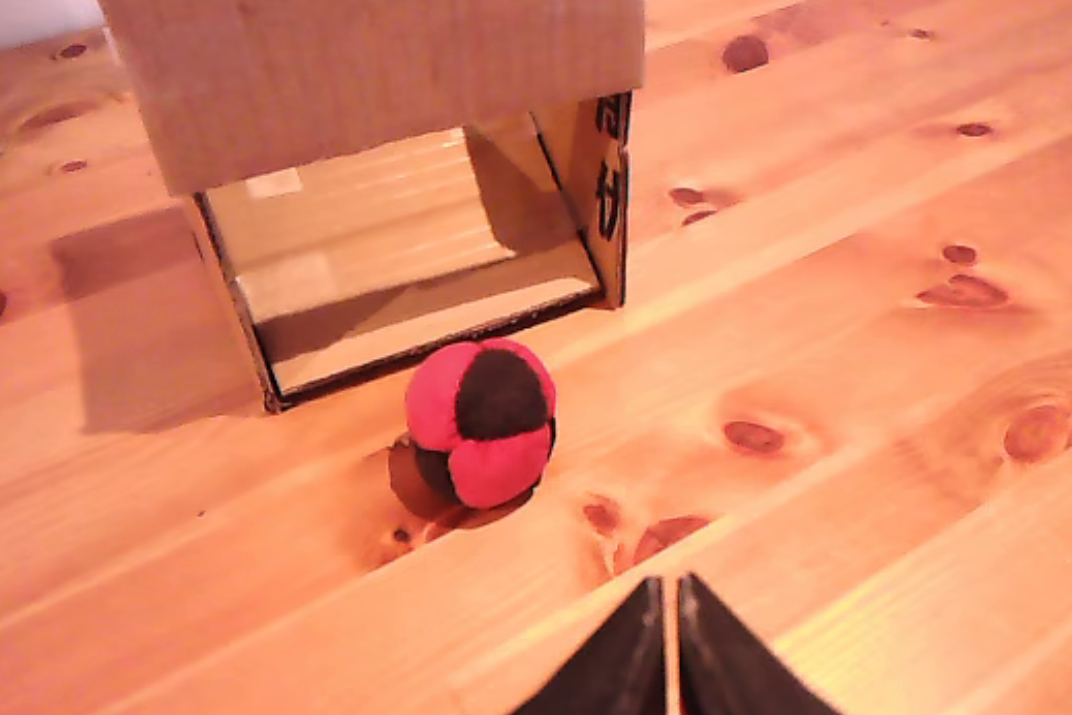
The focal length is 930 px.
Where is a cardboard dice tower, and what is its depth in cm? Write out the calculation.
Position in the image: (385, 81)
Endpoints: (155, 151), (626, 151)
Size in pixels = 626 − 155 = 471 px
Actual size ≈ 15.6 cm
Depth = focal length × actual size ÷ size in pixels = 930 × 15.6 ÷ 471 = 30.8 cm
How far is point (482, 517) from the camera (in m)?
0.326
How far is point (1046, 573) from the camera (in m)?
0.318
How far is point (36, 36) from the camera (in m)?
0.532
